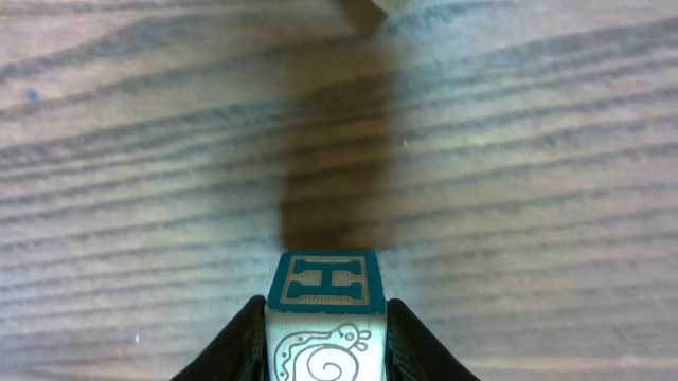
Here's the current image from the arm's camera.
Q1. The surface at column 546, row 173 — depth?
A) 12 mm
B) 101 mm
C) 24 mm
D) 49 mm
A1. B

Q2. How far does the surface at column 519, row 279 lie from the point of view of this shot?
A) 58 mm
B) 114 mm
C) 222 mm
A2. B

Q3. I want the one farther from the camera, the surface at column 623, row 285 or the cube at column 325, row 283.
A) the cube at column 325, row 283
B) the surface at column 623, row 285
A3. B

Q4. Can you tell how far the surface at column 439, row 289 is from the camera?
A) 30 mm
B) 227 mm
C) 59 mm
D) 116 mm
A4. D

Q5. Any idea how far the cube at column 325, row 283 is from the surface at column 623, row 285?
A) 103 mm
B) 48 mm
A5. A

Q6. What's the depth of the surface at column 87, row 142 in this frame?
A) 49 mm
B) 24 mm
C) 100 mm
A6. C

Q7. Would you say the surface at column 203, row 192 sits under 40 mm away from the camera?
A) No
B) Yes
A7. A

